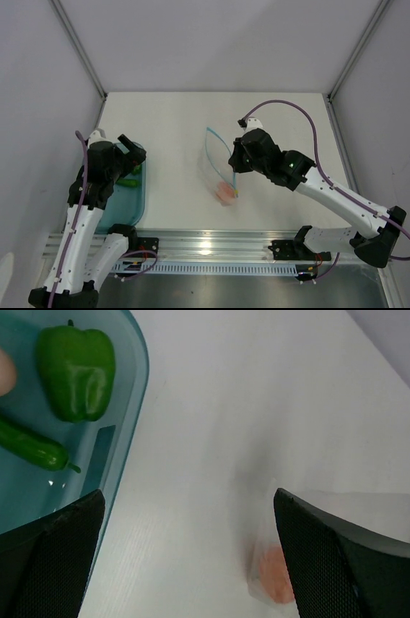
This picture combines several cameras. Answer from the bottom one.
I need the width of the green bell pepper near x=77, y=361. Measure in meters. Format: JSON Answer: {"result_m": 0.072}
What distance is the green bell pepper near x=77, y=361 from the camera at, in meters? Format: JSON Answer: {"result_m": 0.261}
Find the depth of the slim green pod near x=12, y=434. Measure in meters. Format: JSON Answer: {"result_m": 0.269}
